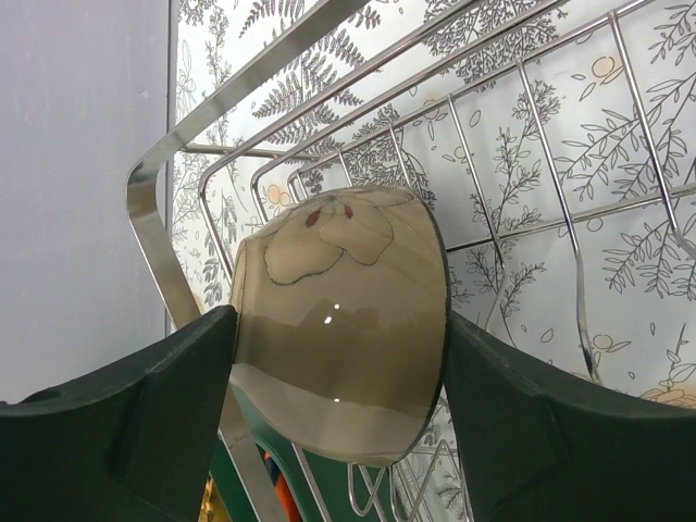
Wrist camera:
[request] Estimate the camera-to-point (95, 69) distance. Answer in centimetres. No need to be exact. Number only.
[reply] 30
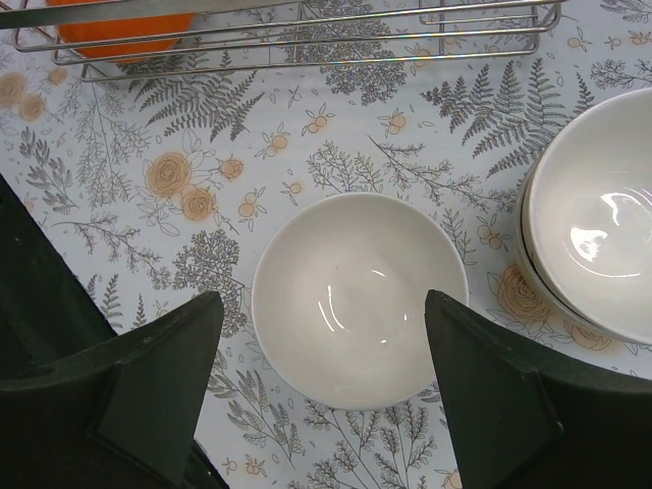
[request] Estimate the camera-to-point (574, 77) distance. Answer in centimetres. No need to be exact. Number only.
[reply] 29
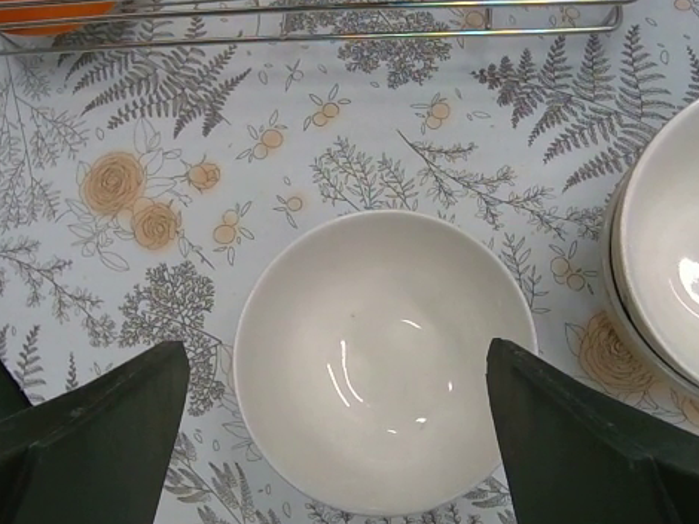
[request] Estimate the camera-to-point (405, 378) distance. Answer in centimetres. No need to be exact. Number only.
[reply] 28
